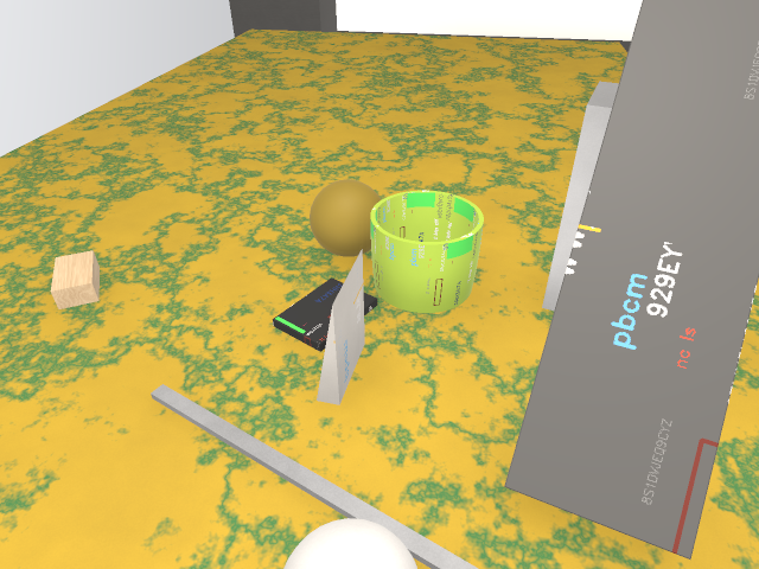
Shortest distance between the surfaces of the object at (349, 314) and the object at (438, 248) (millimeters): 39 mm
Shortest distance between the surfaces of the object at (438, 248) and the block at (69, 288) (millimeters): 187 mm
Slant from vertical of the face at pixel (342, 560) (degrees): 86°
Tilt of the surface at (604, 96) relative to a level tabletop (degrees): 0°
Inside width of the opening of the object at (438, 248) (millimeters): 67 mm
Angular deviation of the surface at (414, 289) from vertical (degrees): 3°
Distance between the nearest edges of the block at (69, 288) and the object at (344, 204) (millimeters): 151 mm
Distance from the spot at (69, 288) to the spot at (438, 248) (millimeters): 242 mm
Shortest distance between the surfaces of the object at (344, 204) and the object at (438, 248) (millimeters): 4 mm
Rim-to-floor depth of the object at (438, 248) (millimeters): 52 mm
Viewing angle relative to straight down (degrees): 54°
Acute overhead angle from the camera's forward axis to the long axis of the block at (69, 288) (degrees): 22°
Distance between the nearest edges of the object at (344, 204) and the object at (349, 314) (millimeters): 76 mm
